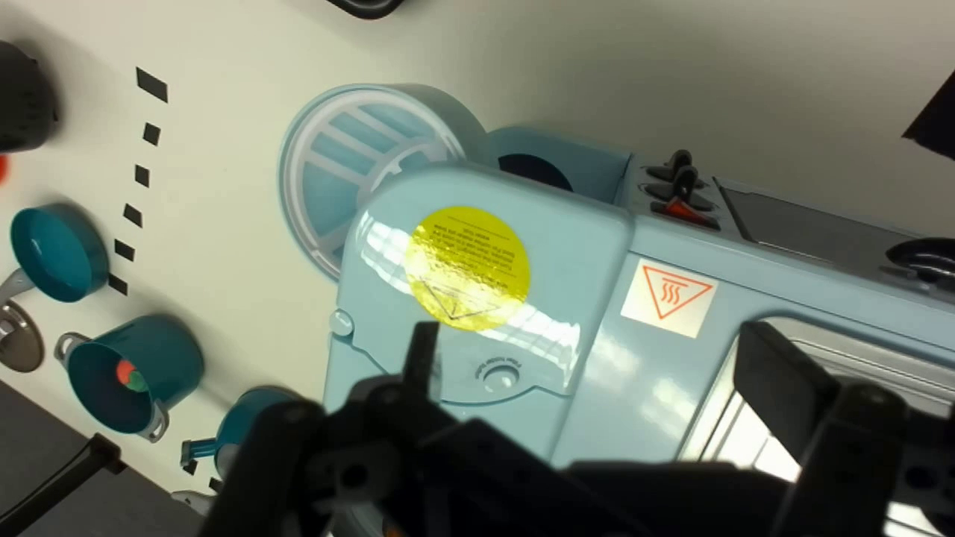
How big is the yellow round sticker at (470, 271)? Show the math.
Physical size ~ 6.5 cm
Opposite edges: (421, 222), (513, 314)
Size in pixels = sqrt((513 - 421)**2 + (314 - 222)**2) = 130 px
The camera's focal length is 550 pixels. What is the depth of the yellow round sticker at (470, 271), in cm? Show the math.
Depth = focal length * physical size / size in pixels = 550 * 6.5 / 130 = 27.5 cm
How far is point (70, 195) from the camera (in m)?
0.618
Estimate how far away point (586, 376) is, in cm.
27.9
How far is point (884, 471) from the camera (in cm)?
8.6
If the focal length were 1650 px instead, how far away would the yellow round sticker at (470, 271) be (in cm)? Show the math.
Depth = focal length * physical size / size in pixels = 1650 * 6.5 / 130 = 82.5 cm
